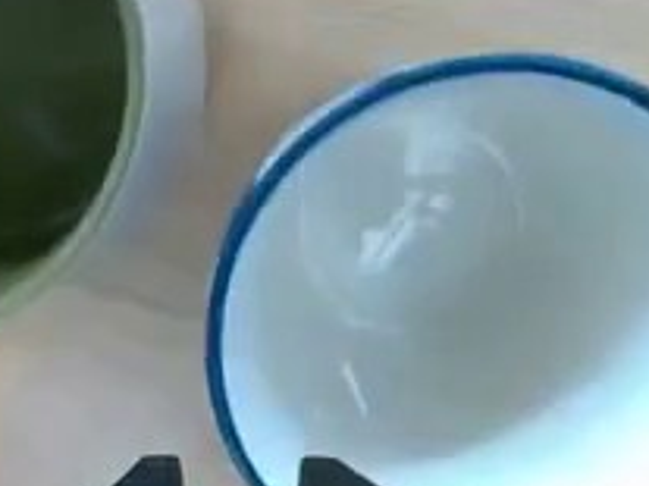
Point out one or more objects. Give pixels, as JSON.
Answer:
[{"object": "blue-rimmed white mug", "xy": [500, 321]}]

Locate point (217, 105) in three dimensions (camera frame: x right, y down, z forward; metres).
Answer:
(-0.027, -0.034, 0.254)

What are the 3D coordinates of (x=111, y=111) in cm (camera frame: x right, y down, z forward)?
(-5.7, -3.5, 26.6)

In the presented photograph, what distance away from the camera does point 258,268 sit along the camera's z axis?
6.21 inches

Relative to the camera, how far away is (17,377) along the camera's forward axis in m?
0.312

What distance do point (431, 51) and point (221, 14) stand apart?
0.051 metres

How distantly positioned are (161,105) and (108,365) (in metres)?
0.146

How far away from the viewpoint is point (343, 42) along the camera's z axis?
253mm

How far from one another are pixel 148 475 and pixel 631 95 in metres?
0.092

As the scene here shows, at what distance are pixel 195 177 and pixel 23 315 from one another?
0.088m

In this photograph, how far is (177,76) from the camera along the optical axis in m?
0.204

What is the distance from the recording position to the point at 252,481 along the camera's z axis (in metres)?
0.159

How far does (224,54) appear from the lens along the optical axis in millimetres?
252

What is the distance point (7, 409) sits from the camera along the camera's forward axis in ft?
1.028

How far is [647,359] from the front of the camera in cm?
16.8
